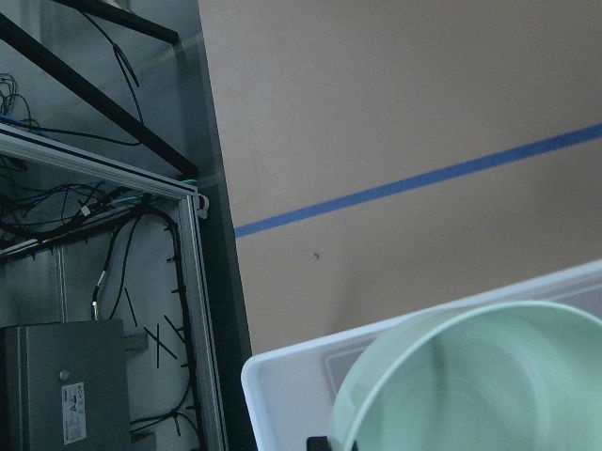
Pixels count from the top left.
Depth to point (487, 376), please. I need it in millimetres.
Approx. 206 millimetres

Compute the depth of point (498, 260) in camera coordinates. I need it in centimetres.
Approx. 31.6 centimetres

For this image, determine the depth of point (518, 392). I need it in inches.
Approx. 8.0 inches

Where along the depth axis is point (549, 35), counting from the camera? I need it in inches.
Approx. 12.6 inches

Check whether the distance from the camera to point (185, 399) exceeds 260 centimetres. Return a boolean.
False

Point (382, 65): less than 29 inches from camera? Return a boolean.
True

